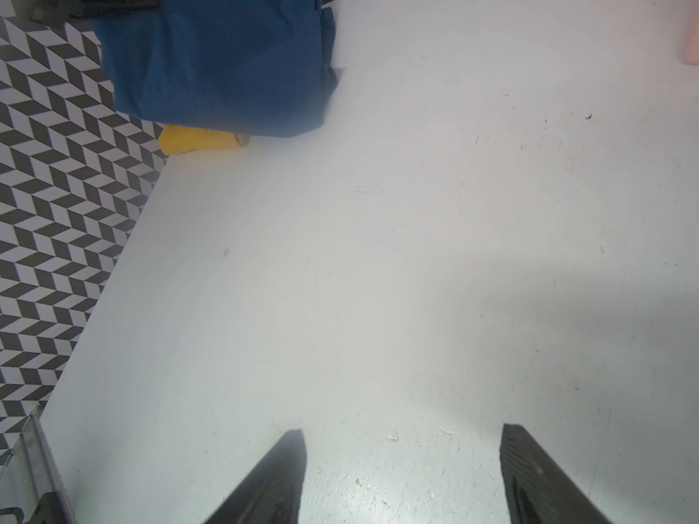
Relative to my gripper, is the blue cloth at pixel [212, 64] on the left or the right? Left
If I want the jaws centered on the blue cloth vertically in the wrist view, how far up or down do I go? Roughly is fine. 5in up
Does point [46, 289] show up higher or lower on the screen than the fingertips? Higher
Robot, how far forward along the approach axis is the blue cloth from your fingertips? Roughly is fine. 11in
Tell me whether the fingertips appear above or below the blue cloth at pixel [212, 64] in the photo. Below
